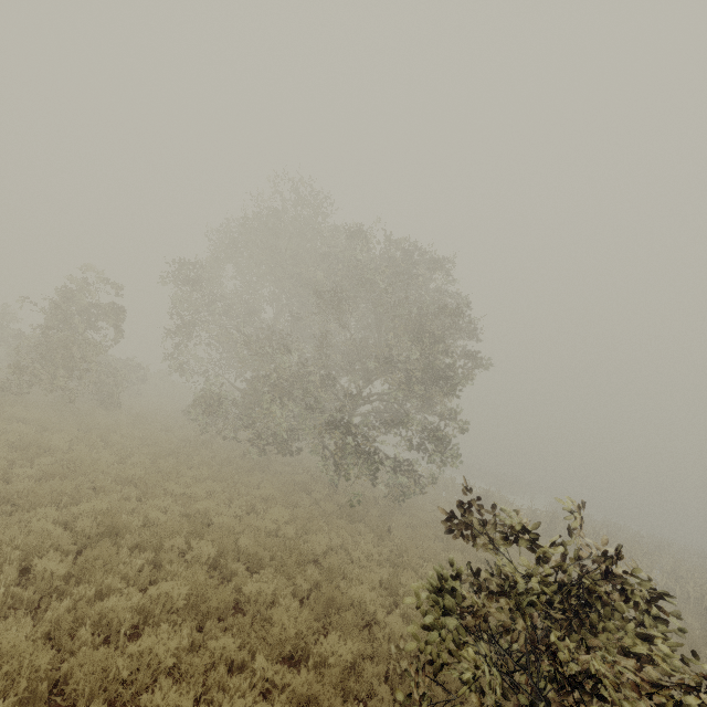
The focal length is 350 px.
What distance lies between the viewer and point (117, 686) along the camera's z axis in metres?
4.40

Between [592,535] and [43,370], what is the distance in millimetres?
29056

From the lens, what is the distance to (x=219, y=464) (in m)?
15.1

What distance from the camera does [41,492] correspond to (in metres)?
7.54

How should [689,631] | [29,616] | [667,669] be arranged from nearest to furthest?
[667,669] → [29,616] → [689,631]

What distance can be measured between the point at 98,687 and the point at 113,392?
695 inches

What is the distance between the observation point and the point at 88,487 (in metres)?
9.36

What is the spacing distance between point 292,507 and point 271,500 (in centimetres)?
79

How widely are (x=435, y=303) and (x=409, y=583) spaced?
11.4 meters

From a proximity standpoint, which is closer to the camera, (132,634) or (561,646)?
(561,646)

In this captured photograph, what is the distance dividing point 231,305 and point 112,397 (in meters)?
7.95

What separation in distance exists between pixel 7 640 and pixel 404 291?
13.6m

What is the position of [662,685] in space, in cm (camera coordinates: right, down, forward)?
(296, 318, 339)

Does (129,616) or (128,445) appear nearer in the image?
(129,616)

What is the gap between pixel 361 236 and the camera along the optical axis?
14852mm

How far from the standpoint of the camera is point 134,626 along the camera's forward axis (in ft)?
18.2

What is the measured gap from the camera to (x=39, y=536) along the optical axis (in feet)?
20.0

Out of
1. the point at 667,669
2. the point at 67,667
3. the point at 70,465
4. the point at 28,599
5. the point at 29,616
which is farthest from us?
the point at 70,465

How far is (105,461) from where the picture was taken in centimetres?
1107

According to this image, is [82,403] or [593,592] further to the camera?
[82,403]

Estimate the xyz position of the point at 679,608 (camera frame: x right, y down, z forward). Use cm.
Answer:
(1403, 1095, 1520)

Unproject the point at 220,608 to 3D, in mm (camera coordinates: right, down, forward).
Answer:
(-2256, 4316, 5992)

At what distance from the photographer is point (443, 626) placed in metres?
4.68
